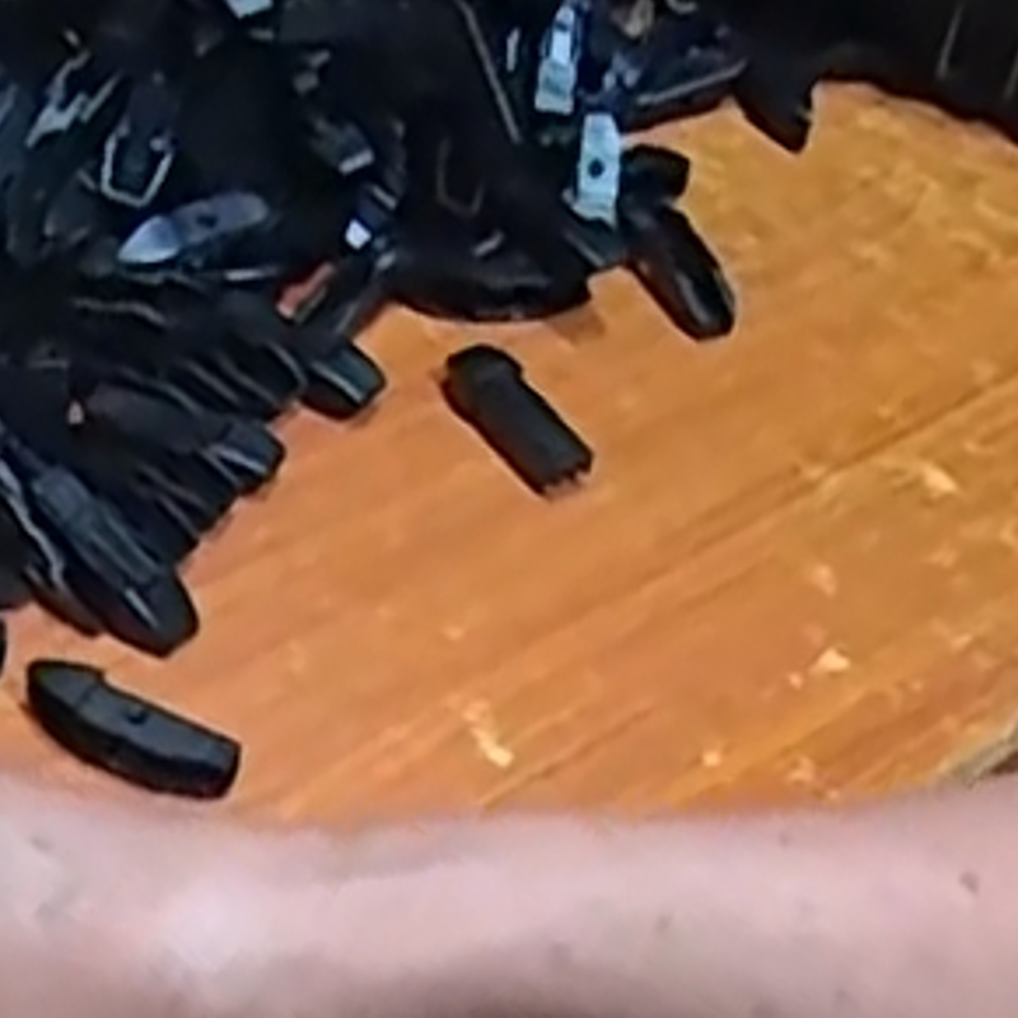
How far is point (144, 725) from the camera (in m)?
0.464
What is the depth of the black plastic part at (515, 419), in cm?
56.0
